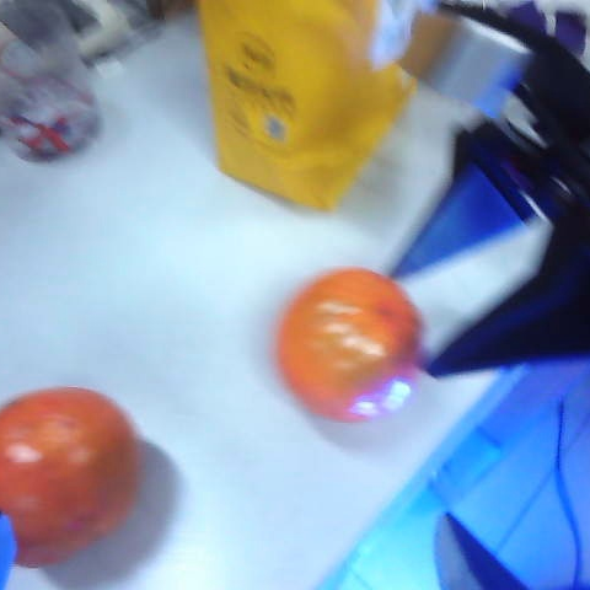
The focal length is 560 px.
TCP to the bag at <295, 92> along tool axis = 26.2 cm.
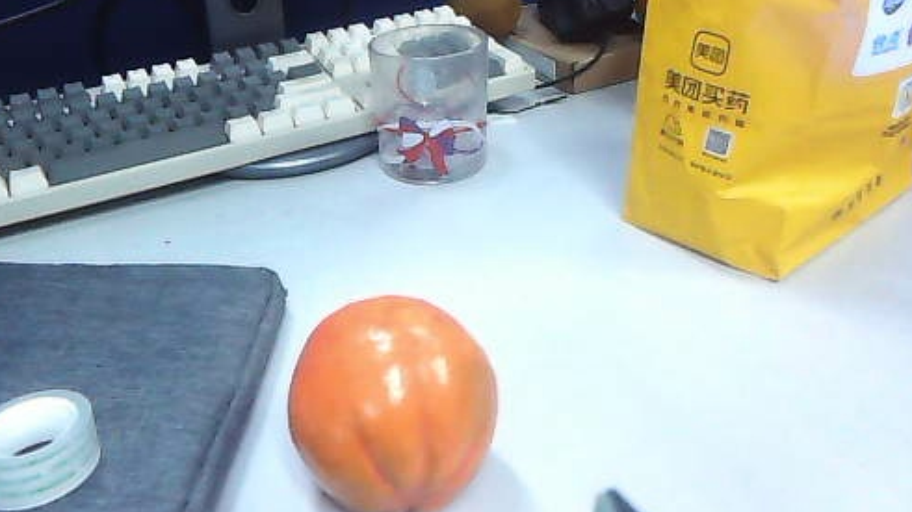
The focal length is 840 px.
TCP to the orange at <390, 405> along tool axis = 14.0 cm.
